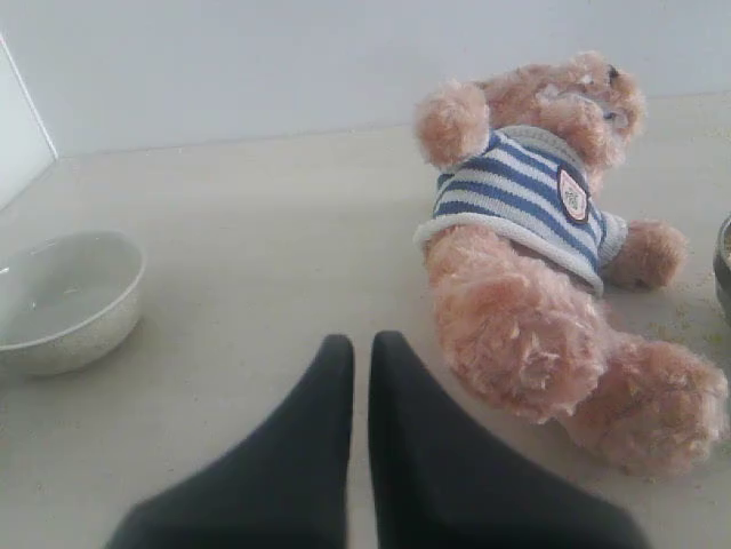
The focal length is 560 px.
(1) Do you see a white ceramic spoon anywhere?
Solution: no
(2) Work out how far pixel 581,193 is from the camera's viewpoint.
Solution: 36.9cm
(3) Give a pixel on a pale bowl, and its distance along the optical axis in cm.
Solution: 62,300, 45.4cm
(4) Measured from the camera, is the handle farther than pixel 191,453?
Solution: I don't see a handle.
